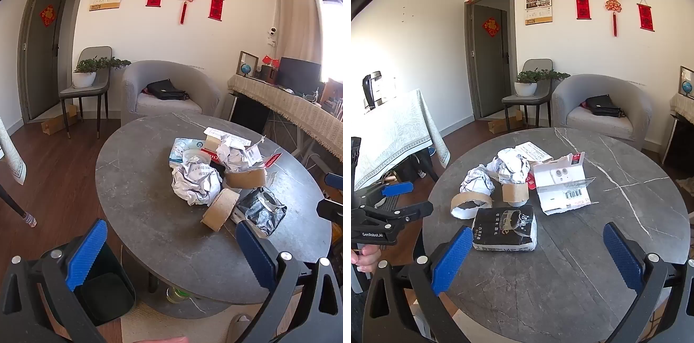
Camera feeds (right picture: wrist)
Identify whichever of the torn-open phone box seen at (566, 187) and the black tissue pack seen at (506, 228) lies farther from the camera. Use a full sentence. Of the pair the torn-open phone box seen at (566, 187) and the black tissue pack seen at (506, 228), the one farther out is the torn-open phone box.
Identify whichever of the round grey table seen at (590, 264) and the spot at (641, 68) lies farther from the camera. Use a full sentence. Of the pair the round grey table seen at (590, 264) and the spot at (641, 68), the one farther out is the spot at (641, 68).
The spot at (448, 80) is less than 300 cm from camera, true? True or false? True.
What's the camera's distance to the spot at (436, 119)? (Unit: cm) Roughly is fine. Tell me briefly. The spot at (436, 119) sits 189 cm from the camera.
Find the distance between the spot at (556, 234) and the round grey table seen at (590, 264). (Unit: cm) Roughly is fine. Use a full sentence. The distance of the spot at (556, 234) from the round grey table seen at (590, 264) is about 6 cm.
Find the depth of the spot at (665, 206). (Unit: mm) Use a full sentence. Looking through the camera, the spot at (665, 206) is about 185 mm away.
